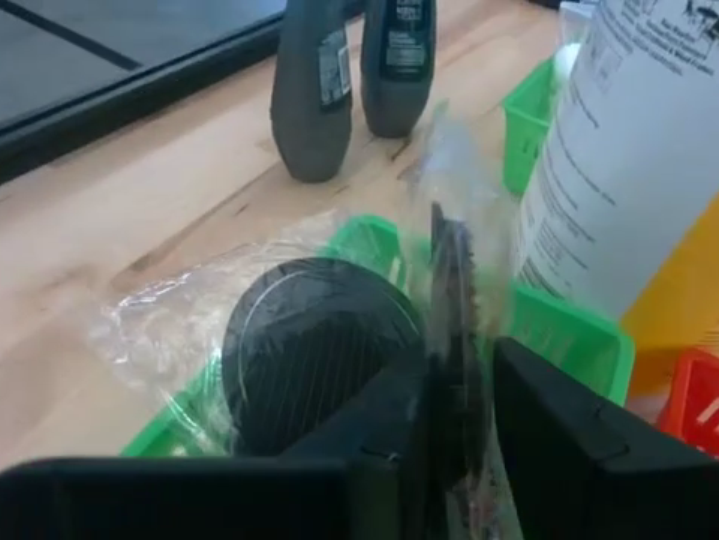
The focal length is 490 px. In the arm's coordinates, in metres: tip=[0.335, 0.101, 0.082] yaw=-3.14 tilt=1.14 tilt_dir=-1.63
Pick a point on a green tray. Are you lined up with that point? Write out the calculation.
Green tray: at (572, 324)
Where the gripper would land, going straight down: (421, 509)
Gap right in the image ~ 0.048 m
Gap up in the image ~ 0.046 m
Image right, in the arm's axes = (cos(yaw), sin(yaw)) = (cos(-3.14), sin(-3.14)) = (-1.000, -0.002)
Image up, in the arm's axes = (-sin(yaw), cos(yaw)) = (0.002, -1.000)
Move = gap right * image right + gap up * image up = 0.048 * (-1.000, -0.002) + 0.046 * (0.002, -1.000) = (-0.048, -0.046) m
Goal = tip + move = (0.335, 0.101) + (-0.048, -0.046) = (0.287, 0.055) m
Distance to move = sqrt((-0.048)**2 + (-0.046)**2) = 0.066 m
Lined up (within 0.02 m)? 0.066 >= 0.02, so no
